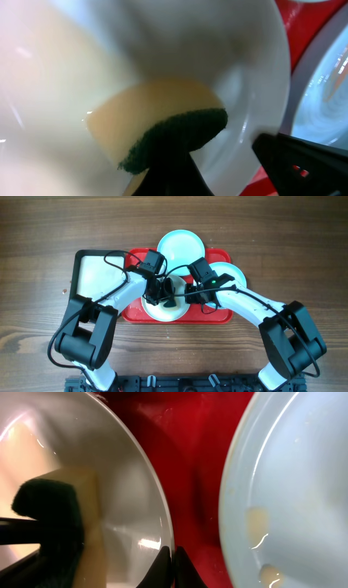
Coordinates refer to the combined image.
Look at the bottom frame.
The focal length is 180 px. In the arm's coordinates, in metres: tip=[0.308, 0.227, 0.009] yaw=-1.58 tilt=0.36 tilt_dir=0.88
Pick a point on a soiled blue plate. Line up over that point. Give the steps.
Soiled blue plate: at (294, 501)
Where the gripper would land: (179, 539)
Gap right in the picture ~ 0.058 m
Gap up in the picture ~ 0.031 m
Picture right, in the arm's axes = (cos(yaw), sin(yaw)) = (cos(-1.58), sin(-1.58)) = (-0.009, -1.000)
Picture up, in the arm's axes = (-sin(yaw), cos(yaw)) = (1.000, -0.009)
Move = gap right * picture right + gap up * picture up = 0.058 * (-0.009, -1.000) + 0.031 * (1.000, -0.009) = (0.030, -0.058) m
Target = tip + move = (0.308, 0.227) + (0.030, -0.058) = (0.338, 0.169) m
Distance to move = sqrt(0.030**2 + (-0.058)**2) = 0.065 m
Lined up before the move (within 0.02 m)? 0.065 >= 0.02, so no
